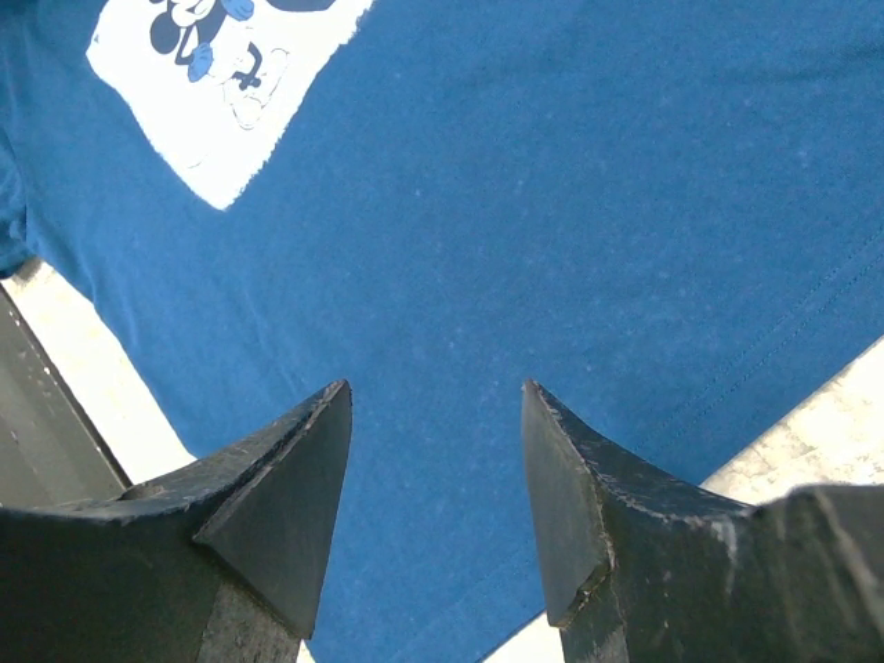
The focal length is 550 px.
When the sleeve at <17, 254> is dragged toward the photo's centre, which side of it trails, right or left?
left
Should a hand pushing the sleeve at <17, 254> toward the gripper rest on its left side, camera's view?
yes
